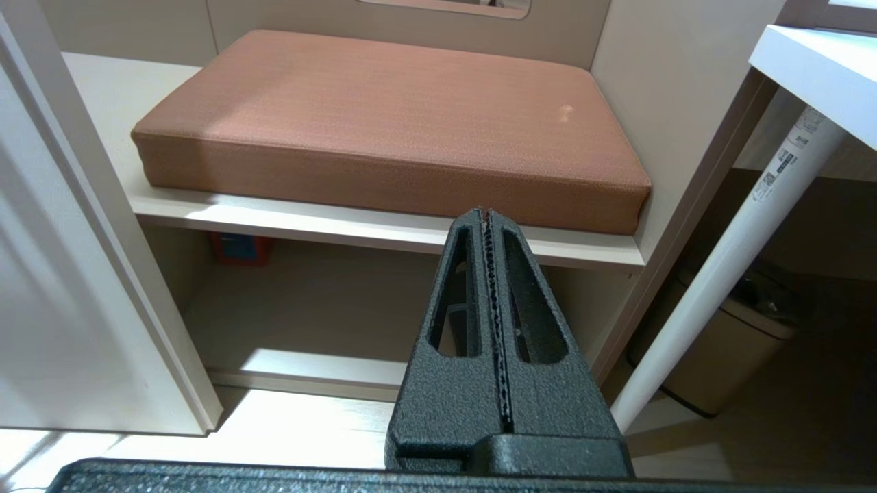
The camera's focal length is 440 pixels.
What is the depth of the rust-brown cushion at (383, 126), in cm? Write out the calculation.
True size: about 66.1 cm
Opposite edges: (160, 102), (634, 153)
Size in pixels = sqrt((634 - 160)^2 + (153 - 102)^2) = 477 px
Depth = focal length * true size / size in pixels = 440 * 66.1 / 477 = 61.0 cm
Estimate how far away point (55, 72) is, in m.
0.395
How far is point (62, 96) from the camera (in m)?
0.403
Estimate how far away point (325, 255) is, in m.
1.014
